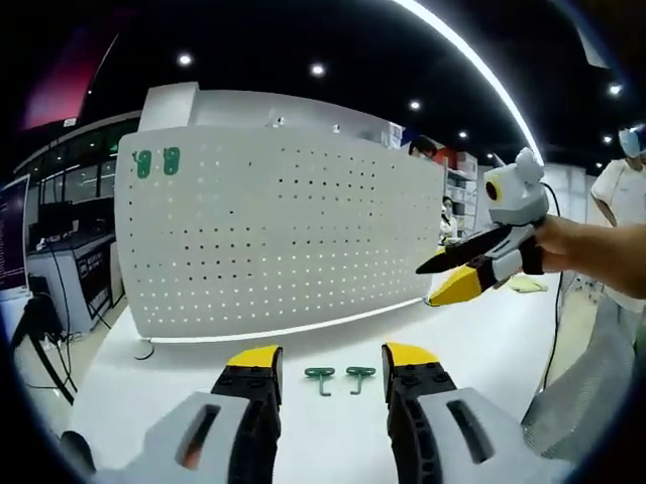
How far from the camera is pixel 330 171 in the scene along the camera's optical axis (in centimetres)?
35.7

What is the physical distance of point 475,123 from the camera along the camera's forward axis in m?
2.822

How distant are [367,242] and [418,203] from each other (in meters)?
0.168

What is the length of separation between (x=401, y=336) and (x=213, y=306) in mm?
356

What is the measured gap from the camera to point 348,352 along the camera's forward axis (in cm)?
33.7

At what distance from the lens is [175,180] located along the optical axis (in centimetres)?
25.1

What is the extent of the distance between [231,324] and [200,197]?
22.3 centimetres

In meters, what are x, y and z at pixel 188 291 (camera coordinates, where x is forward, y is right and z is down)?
(0.293, -0.231, 0.075)

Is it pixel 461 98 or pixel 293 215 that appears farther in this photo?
pixel 461 98

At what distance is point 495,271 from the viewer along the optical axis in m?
0.153

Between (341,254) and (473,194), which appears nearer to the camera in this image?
(341,254)

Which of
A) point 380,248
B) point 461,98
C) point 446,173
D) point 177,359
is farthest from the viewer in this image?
point 446,173

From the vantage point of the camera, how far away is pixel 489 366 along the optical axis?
0.251 metres

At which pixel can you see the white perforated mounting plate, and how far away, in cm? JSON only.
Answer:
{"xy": [283, 232], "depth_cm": 34.5}

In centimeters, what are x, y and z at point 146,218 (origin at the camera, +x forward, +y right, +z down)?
(24.0, -28.1, -4.4)

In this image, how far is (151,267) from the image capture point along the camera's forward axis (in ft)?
0.844

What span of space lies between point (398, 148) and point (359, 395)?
125.75 inches

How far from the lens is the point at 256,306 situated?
0.351 meters
